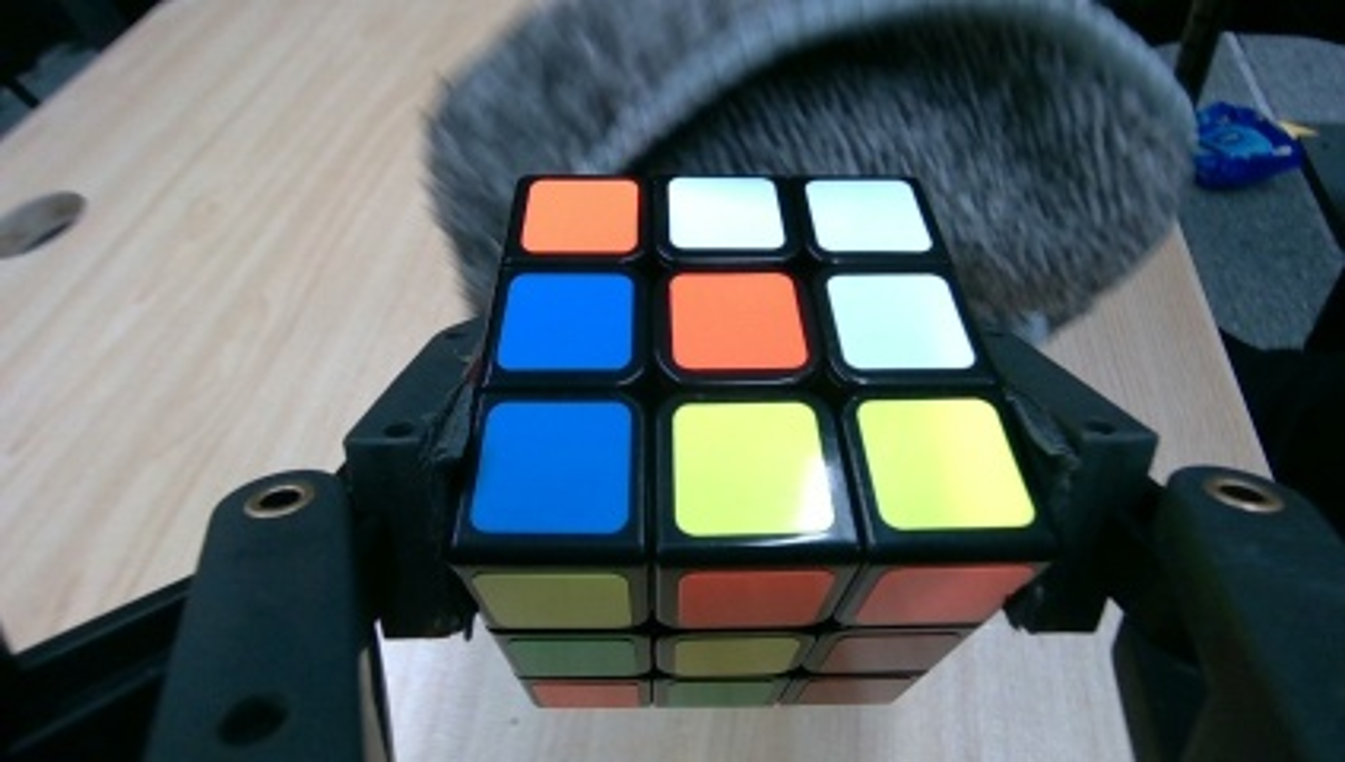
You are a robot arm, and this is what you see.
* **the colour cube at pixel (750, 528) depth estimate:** 7.0 centimeters
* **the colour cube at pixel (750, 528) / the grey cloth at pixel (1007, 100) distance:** 8.3 centimeters
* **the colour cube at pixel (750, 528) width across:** 6.0 centimeters
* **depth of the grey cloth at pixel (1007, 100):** 10.8 centimeters
